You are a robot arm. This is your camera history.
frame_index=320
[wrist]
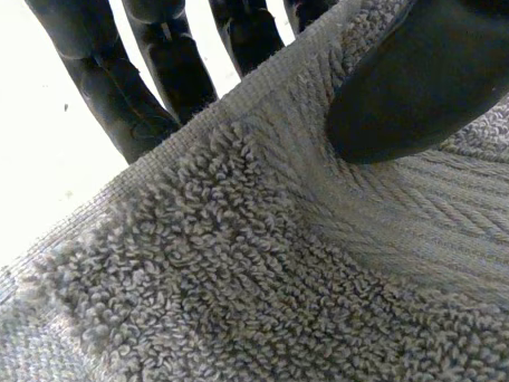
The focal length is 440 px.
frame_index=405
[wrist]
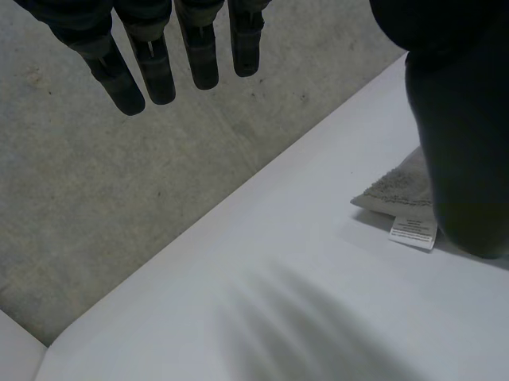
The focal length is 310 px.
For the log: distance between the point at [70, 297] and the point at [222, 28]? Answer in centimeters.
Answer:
approx. 65.0 cm
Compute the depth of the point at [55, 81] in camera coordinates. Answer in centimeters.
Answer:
approx. 57.7 cm
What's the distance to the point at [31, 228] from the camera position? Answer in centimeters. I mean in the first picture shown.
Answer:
approx. 49.7 cm
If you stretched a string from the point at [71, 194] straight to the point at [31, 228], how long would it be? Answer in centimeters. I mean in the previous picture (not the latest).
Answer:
approx. 5.4 cm
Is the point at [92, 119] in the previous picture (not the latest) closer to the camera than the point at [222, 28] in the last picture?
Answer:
yes
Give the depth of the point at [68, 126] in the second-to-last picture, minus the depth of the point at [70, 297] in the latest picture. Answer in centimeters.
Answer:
-13.1 cm
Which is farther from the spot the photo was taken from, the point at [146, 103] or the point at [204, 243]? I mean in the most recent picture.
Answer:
the point at [146, 103]
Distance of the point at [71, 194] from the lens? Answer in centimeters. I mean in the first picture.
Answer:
approx. 50.8 cm
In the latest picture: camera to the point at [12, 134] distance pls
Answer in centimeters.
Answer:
approx. 56.2 cm
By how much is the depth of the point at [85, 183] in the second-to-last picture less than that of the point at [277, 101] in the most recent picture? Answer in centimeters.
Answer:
23.7 cm
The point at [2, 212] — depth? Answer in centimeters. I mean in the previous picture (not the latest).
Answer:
approx. 48.3 cm
